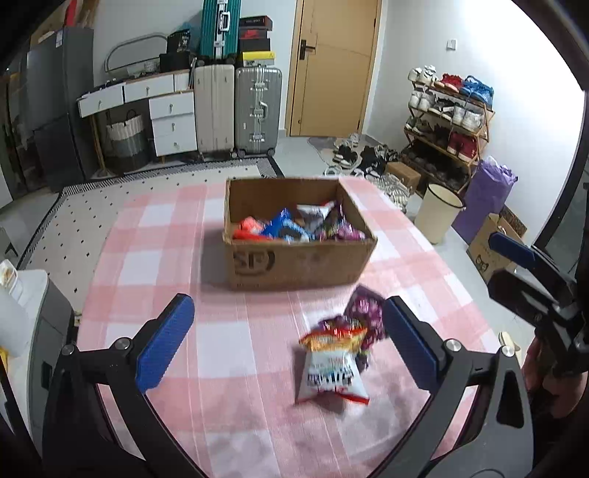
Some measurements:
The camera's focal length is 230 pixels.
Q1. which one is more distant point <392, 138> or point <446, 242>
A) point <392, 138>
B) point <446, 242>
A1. A)

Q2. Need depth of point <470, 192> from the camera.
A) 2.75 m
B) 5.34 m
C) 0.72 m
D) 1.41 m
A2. D)

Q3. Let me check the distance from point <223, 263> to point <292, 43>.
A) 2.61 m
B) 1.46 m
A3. A)

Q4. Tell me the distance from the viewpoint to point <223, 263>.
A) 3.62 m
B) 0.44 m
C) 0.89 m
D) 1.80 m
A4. B)

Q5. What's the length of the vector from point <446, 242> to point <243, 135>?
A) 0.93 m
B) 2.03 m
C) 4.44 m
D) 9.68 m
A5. B)

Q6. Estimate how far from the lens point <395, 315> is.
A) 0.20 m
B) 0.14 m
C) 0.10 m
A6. C)

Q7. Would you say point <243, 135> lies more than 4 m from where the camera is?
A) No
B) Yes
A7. A)

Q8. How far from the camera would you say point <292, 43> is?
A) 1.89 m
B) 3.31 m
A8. A)

